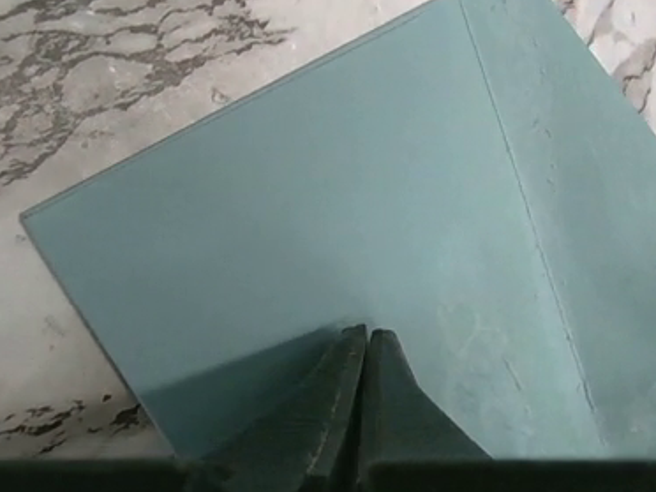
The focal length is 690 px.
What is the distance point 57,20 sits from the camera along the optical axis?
114 mm

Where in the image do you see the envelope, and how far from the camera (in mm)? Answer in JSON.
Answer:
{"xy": [358, 178], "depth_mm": 150}

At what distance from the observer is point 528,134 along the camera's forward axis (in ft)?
0.589

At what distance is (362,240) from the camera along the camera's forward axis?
151 mm

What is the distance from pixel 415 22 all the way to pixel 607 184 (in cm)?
7.6

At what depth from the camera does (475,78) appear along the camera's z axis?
16.8 centimetres

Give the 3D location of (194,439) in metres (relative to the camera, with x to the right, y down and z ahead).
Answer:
(-0.025, 0.036, 0.132)

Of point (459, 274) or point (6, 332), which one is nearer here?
point (6, 332)

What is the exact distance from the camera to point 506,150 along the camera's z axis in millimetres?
176

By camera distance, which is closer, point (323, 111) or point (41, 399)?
point (41, 399)

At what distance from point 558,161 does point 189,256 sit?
10.8 centimetres

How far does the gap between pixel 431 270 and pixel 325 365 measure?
5.3cm

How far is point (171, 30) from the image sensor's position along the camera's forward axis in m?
0.126

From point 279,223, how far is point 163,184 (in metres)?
0.025

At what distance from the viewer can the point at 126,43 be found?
0.121 m

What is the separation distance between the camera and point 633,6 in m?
0.213

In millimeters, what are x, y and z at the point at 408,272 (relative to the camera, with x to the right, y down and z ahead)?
(19, 6, 159)

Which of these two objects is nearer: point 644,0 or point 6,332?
point 6,332
